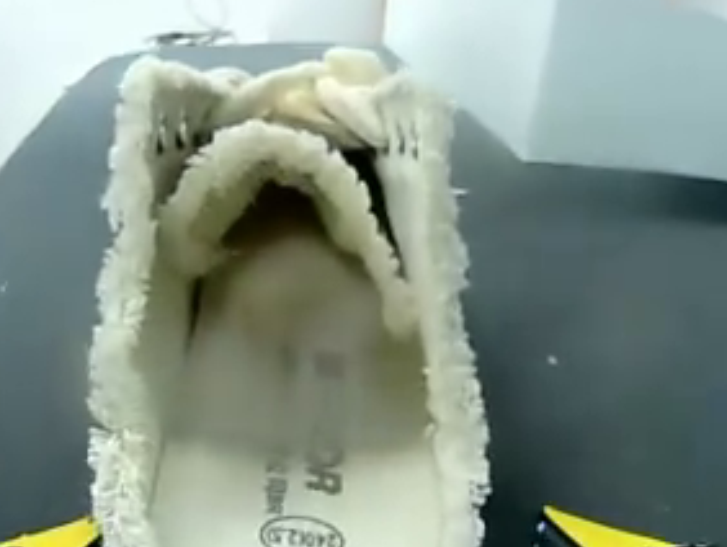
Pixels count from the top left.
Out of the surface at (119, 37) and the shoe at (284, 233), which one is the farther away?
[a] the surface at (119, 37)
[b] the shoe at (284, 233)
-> a
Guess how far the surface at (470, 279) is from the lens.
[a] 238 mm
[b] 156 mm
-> a
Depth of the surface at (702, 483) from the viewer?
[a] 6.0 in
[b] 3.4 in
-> a
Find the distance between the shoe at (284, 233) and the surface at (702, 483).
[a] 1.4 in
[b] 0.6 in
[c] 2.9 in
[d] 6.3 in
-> d
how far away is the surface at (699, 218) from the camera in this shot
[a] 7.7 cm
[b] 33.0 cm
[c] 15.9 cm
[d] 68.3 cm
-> b
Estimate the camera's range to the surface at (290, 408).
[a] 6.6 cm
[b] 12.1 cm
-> b
